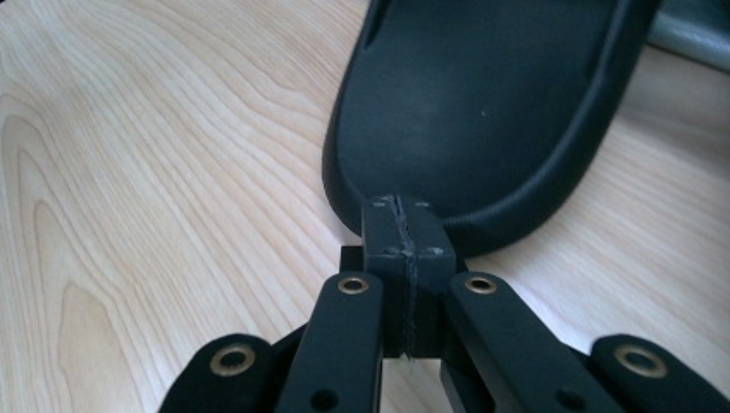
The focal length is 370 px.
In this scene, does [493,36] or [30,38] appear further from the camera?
[30,38]

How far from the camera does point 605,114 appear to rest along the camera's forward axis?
9.4cm

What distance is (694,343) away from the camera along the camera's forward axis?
0.099m

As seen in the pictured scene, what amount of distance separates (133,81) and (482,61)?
0.661ft

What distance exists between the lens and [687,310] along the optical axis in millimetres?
103

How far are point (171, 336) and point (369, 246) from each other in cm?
9.5

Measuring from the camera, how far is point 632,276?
11.0 cm

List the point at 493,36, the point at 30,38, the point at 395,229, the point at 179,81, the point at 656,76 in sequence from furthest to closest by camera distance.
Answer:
the point at 30,38 > the point at 179,81 > the point at 656,76 > the point at 493,36 > the point at 395,229

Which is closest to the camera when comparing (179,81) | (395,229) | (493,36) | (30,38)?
(395,229)

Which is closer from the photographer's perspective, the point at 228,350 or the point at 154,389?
the point at 228,350

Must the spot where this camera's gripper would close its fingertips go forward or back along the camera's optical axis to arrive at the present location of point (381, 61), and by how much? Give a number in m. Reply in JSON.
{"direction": "forward", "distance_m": 0.021}

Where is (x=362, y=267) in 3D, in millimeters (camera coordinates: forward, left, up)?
(88, 0, -14)

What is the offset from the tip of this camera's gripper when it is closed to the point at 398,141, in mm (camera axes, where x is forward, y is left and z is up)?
(1, -2, 28)

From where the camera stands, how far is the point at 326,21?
0.672 ft

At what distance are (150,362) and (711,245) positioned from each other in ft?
0.603

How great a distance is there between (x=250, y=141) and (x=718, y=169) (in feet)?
0.575

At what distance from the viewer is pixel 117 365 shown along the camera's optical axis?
132 millimetres

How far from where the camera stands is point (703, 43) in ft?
0.449

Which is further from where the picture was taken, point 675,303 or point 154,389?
point 154,389

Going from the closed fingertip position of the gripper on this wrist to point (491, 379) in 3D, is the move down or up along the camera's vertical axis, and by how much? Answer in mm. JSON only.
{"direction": "down", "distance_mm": 17}

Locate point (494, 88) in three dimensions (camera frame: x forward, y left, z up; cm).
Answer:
(10.8, -3.8, 3.4)

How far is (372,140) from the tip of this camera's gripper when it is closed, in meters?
0.030

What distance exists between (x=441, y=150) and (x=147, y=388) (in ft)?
0.408

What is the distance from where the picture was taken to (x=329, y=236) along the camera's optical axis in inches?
5.45

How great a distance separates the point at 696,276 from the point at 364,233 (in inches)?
3.88

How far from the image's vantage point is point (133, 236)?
0.522ft

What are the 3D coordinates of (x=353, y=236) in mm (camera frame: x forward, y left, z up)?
(135, 3, -11)
